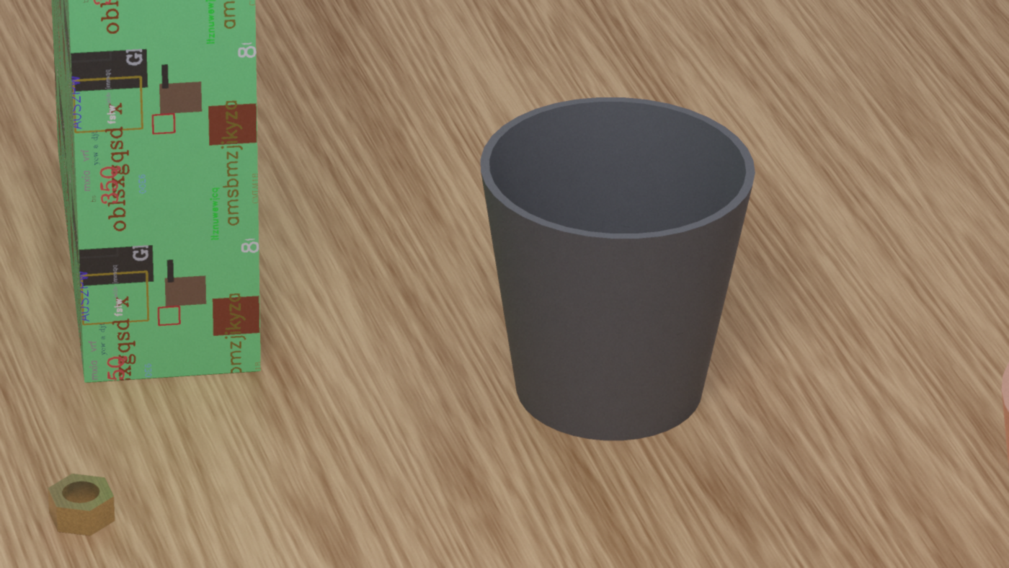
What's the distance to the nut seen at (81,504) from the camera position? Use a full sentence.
The nut seen at (81,504) lies at roughly 1.38 meters from the camera.
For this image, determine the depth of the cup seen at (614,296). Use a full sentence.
From the look of it, the cup seen at (614,296) is 1.39 meters from the camera.
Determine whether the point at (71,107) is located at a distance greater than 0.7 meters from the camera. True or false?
true
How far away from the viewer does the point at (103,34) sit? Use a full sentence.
The distance between the lens and the point at (103,34) is 1.38 meters.
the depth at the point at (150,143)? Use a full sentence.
The distance between the lens and the point at (150,143) is 1.41 meters.
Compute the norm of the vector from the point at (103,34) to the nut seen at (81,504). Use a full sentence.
distance from the point at (103,34) to the nut seen at (81,504) is roughly 0.15 meters
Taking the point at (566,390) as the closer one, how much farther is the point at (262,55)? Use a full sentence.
With the point at (566,390) set to zero depth, the point at (262,55) sits at 0.23 meters.
